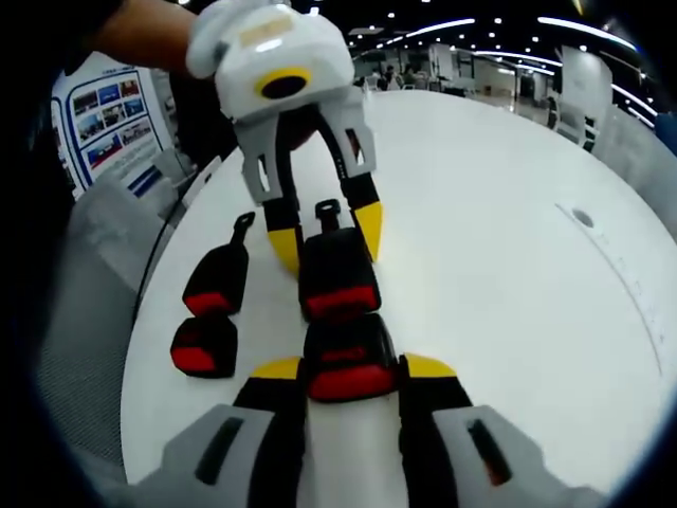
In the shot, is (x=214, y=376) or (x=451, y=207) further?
(x=451, y=207)

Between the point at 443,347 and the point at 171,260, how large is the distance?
33.5cm

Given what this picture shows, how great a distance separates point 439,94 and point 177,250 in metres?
1.534

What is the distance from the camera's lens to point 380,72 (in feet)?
13.632

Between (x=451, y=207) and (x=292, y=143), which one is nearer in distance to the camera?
(x=292, y=143)

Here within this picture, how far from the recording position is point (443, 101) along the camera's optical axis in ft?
2.661

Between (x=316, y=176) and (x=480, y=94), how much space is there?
243.20 inches

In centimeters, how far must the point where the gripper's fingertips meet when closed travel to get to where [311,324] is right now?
3.4

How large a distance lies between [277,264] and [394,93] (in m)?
1.464

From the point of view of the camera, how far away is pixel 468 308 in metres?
0.139

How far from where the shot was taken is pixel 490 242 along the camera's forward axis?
0.176 metres

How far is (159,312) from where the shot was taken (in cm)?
18.1

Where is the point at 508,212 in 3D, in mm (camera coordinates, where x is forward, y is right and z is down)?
(201, 182, -54)

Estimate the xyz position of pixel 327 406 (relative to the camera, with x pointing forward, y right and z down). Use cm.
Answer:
(11.1, -1.2, 8.7)

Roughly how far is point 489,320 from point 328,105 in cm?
18.2

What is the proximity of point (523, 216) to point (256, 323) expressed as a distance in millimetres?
290

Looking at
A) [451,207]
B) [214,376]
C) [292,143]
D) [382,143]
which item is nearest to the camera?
[214,376]

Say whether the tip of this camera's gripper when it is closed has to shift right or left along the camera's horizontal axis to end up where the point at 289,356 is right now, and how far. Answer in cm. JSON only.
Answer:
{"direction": "left", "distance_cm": 4.3}

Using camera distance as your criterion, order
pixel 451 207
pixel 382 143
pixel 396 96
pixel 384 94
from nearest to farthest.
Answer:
pixel 451 207 → pixel 382 143 → pixel 396 96 → pixel 384 94

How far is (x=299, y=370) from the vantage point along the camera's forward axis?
0.309 feet

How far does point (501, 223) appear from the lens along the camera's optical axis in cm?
19.0

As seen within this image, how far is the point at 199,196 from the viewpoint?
38.8 cm

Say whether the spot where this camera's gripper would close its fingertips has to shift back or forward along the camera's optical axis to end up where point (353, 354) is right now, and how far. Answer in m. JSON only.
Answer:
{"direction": "back", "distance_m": 0.020}

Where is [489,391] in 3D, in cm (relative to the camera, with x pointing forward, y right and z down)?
(9.7, 8.6, 7.9)

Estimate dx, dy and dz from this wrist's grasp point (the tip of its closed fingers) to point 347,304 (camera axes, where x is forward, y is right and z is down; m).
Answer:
(0.006, -0.004, -0.035)

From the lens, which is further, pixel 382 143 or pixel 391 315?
pixel 382 143

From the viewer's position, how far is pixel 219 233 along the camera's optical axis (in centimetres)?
26.2
